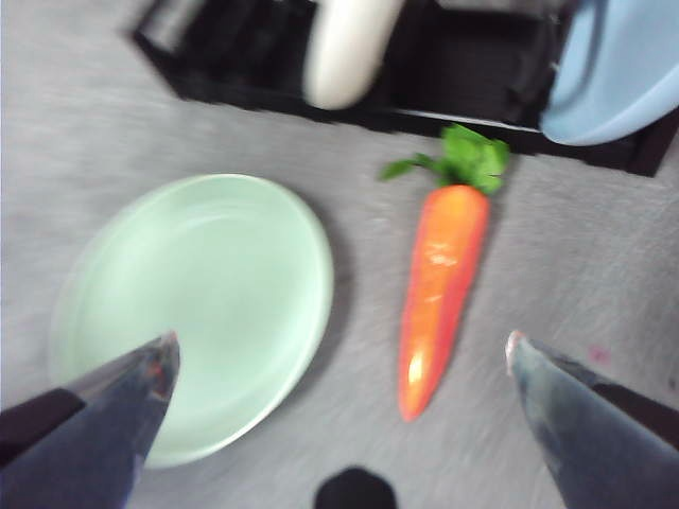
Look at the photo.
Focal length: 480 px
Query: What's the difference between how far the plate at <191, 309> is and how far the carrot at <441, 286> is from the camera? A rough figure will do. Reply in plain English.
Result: by 7 cm
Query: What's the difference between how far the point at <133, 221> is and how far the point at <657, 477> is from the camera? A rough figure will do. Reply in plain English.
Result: by 32 cm
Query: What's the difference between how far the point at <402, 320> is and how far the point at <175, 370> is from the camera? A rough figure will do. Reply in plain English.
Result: by 18 cm
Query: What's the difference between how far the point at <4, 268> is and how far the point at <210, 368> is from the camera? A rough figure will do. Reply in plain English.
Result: by 9 cm
